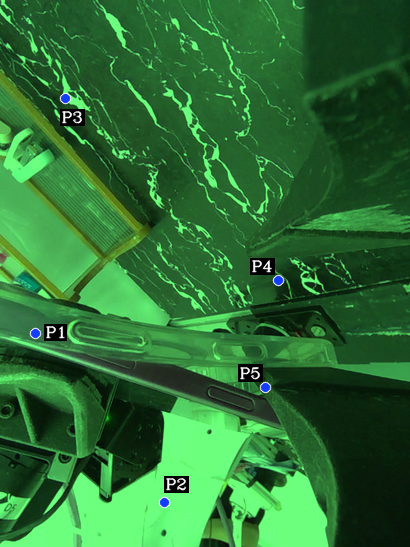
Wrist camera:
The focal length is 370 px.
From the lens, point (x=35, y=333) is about 9 centimeters away.
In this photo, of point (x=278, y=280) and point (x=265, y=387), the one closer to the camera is point (x=265, y=387).
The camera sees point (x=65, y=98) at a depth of 45 centimeters.
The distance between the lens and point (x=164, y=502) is 42 centimeters.
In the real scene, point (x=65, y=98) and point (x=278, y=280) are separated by 34 centimeters, point to point.
